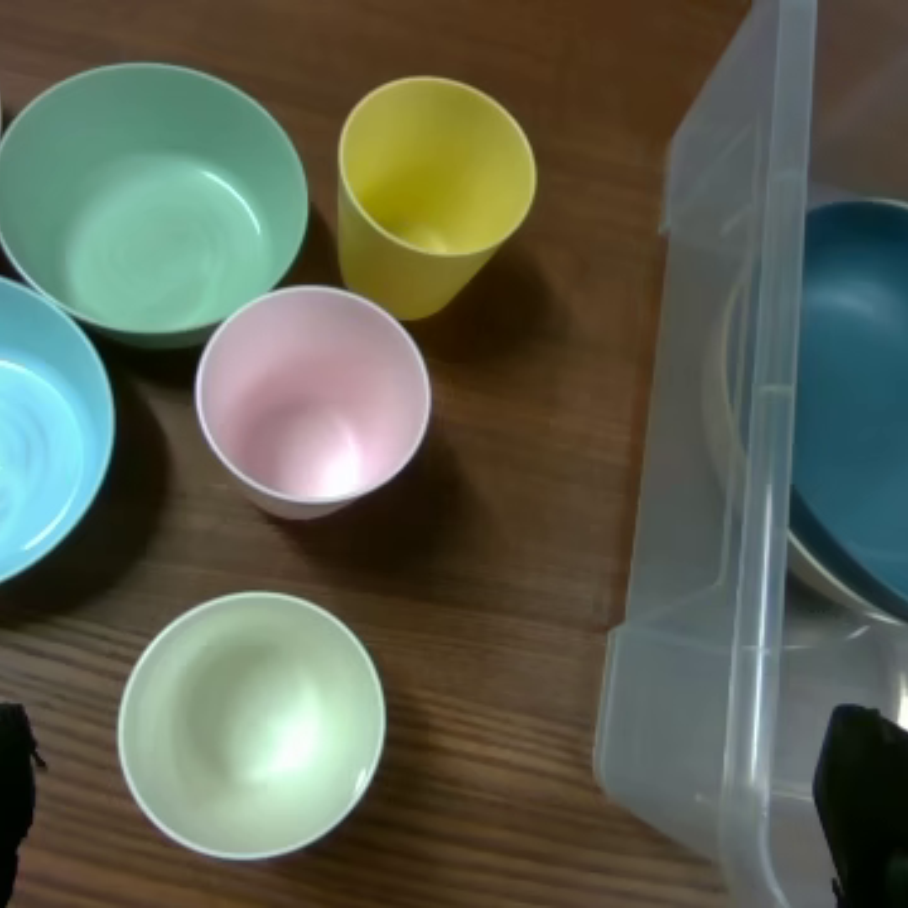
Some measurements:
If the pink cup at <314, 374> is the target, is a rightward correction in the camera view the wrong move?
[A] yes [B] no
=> A
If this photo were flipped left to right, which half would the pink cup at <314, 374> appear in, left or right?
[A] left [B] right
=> B
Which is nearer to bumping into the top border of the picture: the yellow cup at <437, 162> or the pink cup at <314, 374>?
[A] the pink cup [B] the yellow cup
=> B
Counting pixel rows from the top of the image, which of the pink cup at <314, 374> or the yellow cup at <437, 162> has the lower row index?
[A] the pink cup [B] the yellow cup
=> B
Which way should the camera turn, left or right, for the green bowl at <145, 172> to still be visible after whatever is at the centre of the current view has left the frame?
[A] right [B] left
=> B
